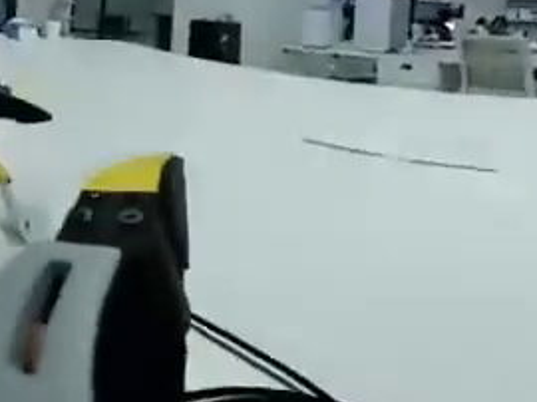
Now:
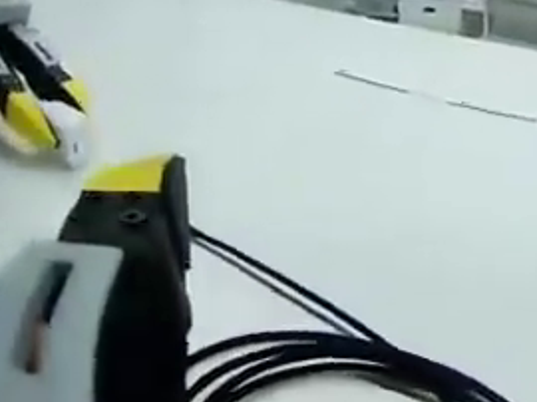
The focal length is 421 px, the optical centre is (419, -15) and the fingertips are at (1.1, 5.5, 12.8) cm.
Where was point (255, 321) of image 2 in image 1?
[210, 377]
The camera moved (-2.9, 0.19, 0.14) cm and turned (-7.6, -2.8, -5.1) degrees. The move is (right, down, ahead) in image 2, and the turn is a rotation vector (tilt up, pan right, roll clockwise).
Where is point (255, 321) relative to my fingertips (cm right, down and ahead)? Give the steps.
In image 1: (210, 377)
Lens distortion: too large to triangulate
Estimated depth ≈ 13.9 cm
Right of the camera ≈ -7.7 cm
Down from the camera ≈ 15.8 cm
Offset = (right, down, depth) - fingertips = (-7.7, 15.8, 13.9) - (1.1, 5.5, 12.8) = (-8.8, 10.3, 1.1) cm
Would closing now pinch that exact spot? no
